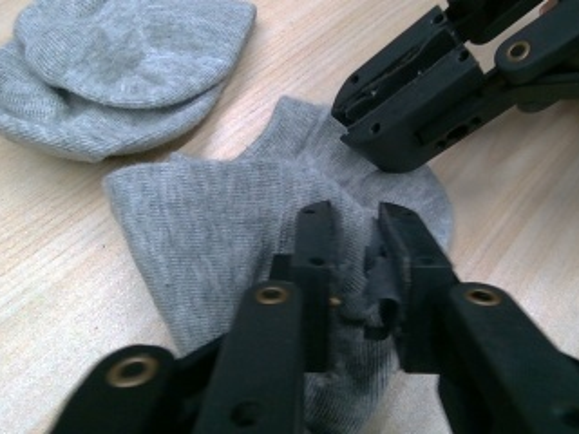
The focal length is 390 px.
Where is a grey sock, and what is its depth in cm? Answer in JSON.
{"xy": [136, 53], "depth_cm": 13.8}
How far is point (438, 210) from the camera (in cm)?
12.7
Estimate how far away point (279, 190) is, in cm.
9.6
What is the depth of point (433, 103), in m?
0.104
